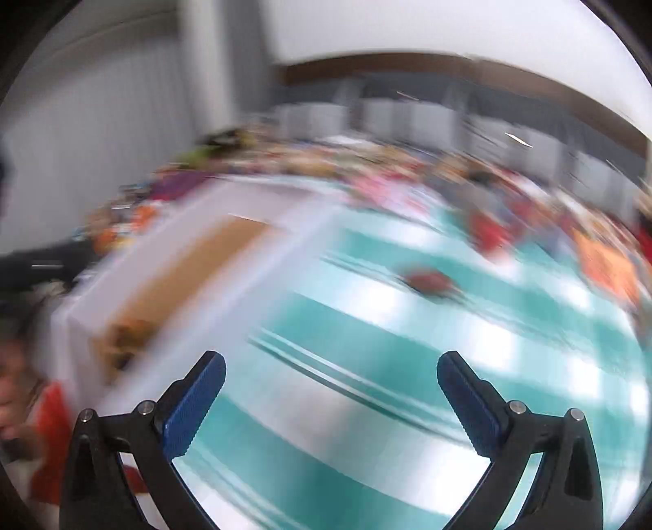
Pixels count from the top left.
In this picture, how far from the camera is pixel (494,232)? 13.8 in
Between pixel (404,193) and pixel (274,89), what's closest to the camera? pixel (404,193)
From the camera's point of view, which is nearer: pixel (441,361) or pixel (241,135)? pixel (441,361)
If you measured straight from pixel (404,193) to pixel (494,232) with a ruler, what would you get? 7.9 in
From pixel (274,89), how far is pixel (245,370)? 77.2 in
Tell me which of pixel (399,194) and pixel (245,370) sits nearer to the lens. pixel (245,370)
